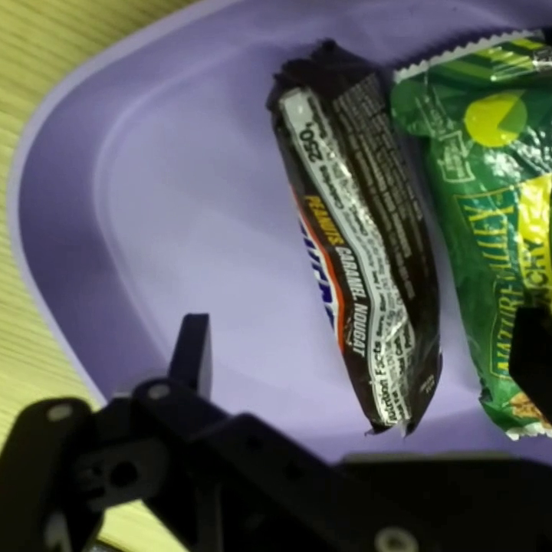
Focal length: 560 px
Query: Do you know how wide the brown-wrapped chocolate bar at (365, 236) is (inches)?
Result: 1.4 inches
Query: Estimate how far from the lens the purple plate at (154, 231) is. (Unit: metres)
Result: 0.196 metres
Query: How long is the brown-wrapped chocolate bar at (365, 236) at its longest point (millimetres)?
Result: 119 millimetres
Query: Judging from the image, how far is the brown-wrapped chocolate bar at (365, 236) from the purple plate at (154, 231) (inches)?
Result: 3.1 inches
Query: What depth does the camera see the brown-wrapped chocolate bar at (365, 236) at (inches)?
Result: 6.0 inches
